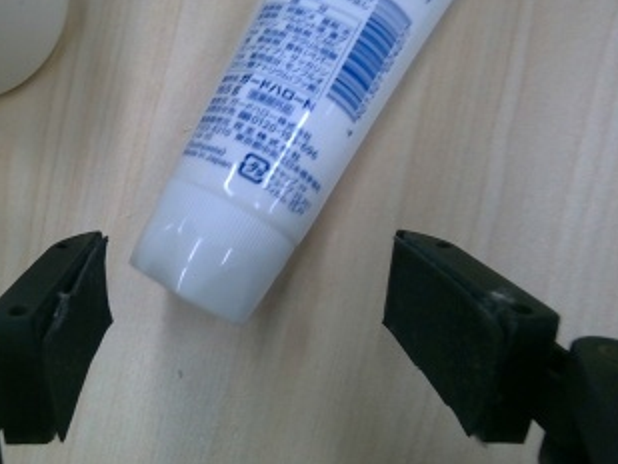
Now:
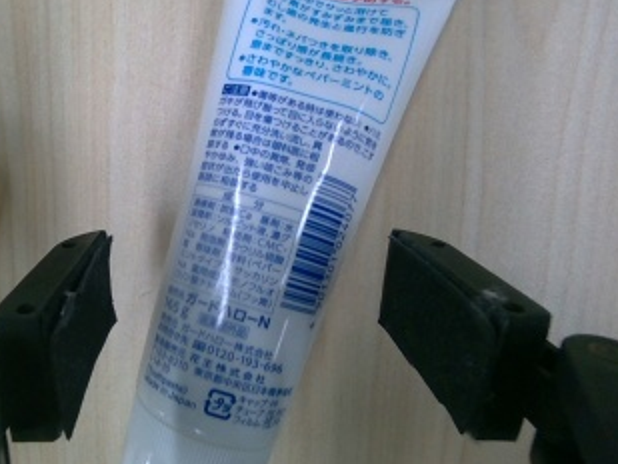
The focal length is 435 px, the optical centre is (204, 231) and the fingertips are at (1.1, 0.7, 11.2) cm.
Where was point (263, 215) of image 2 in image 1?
[325, 17]
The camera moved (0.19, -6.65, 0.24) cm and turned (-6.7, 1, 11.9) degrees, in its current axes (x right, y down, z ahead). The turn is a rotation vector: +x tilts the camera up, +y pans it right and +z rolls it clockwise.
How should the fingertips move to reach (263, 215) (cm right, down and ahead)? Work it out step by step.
Match in image 1: (325, 17)
Lens distortion: small
Without the rotation = (325, 17) rotated by (6.7, -1, -11.9) degrees = (270, -71)
Disparity in y = -71 - 215 = -286 px
Pixels from centre = -71 - 231 = -302 px
Depth = (focal length * move down - pixels from centre * move ahead) / disparity = (435 * (-6.65) - (-302) * 0.24) / (-286) = (-2892.75 - (-72.48)) / (-286) = -2820.27 / (-286) = 9.9 cm
Right of the camera = (x - centre x) * depth / focal length = (263 - 204) * 9.9 / 435 = 1.3 cm
Down from the camera = (y - centre y) * depth / focal length = (215 - 231) * 9.9 / 435 = -0.4 cm
Offset = (right, down, depth) - fingertips = (1.3, -0.4, 9.9) - (1.1, 0.7, 11.2) = (0.2, -1.1, -1.3) cm
Is that point where the fingertips would close? maybe
